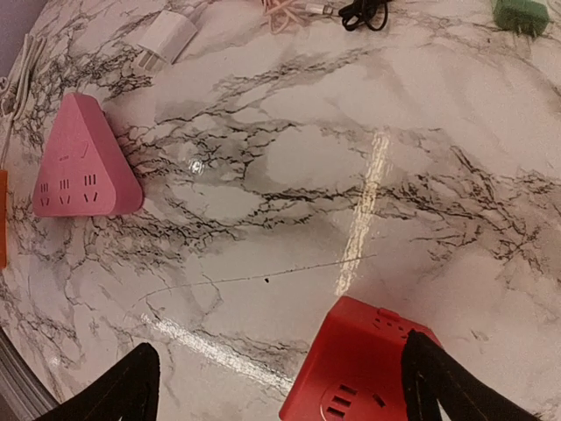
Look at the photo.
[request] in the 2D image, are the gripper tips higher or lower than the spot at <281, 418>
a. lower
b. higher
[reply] b
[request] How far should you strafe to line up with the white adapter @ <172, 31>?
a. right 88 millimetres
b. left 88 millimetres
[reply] b
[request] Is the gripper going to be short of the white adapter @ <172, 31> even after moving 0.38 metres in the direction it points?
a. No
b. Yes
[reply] a
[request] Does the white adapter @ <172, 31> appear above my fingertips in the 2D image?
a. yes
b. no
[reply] a
